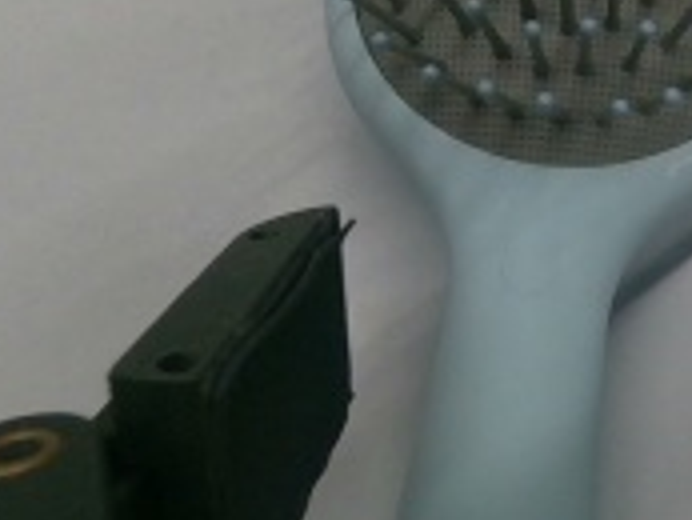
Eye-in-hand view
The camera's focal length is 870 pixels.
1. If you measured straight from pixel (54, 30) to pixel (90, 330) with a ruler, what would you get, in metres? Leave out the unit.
0.052
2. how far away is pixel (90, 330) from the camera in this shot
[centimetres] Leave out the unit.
14.3
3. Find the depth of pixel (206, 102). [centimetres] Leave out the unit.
14.6
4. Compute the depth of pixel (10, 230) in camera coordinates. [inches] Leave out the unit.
5.9
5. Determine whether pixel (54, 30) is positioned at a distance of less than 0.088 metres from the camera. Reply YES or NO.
NO.
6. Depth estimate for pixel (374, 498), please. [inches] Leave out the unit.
4.6
